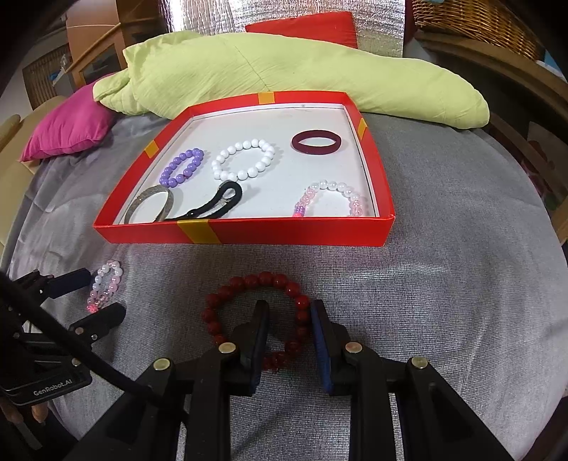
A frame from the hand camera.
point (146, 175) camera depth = 8.8 inches
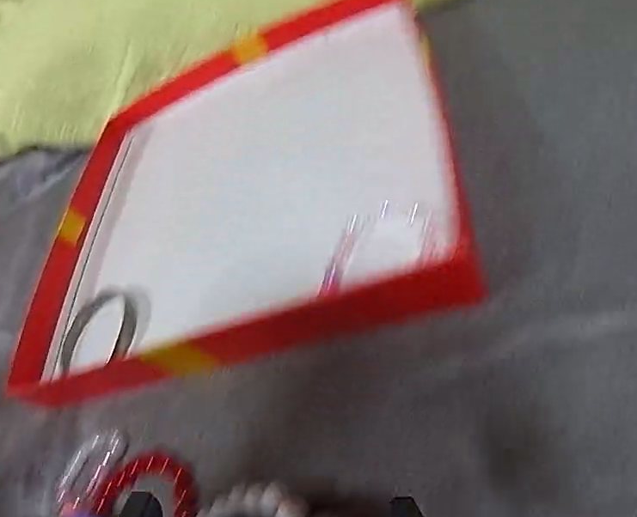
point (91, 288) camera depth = 12.9 inches
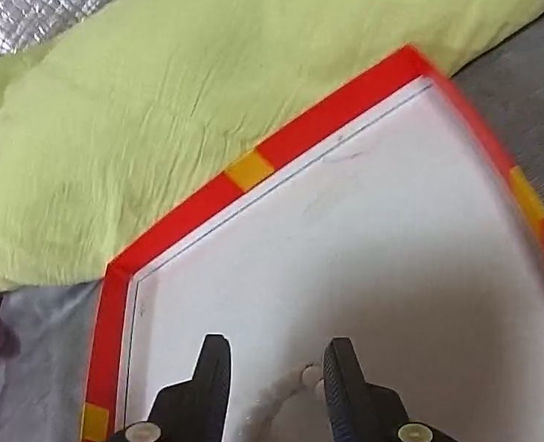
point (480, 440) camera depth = 4.9 inches
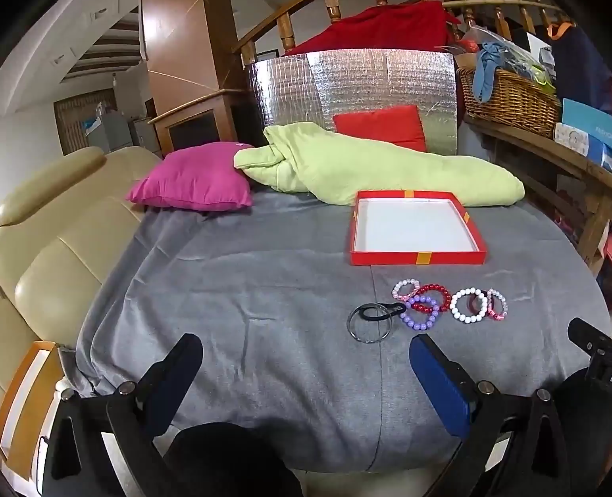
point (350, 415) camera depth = 9.2 inches
